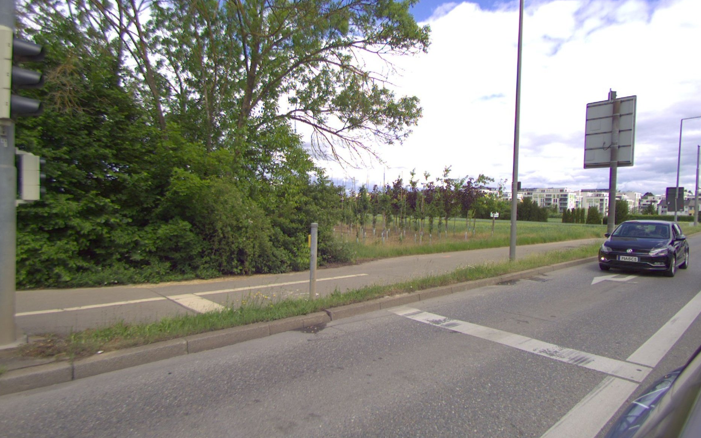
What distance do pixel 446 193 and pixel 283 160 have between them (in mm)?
20517

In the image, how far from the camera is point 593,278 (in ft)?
30.2

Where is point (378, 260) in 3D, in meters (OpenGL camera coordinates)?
(1.08, -1.56, -14.78)

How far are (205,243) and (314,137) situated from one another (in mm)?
7949

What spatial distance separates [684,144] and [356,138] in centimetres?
3521

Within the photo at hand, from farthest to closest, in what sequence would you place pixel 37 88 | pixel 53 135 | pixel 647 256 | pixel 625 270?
pixel 625 270, pixel 647 256, pixel 53 135, pixel 37 88

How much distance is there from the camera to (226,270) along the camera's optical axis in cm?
1001

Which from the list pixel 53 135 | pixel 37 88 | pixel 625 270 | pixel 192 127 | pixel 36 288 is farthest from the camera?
pixel 192 127

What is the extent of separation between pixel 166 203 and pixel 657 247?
1253 centimetres

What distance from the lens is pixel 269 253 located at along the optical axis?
10.6m

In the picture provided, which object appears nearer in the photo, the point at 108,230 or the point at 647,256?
the point at 108,230

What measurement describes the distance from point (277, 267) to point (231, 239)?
1.92 metres

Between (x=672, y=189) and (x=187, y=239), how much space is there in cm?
4205

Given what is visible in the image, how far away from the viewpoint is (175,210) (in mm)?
9530

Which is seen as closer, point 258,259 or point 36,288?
point 36,288

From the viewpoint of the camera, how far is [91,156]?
8.65 m

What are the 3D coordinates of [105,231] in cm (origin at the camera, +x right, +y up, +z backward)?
(-534, -26, -804)

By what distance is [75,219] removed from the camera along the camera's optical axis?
7.59m

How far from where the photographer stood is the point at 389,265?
1321cm

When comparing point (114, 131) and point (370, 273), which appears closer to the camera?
point (114, 131)

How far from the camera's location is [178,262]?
951 cm

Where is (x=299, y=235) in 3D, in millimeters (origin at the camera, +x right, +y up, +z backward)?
(-1555, -487, -11430)

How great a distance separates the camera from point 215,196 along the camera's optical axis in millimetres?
9901
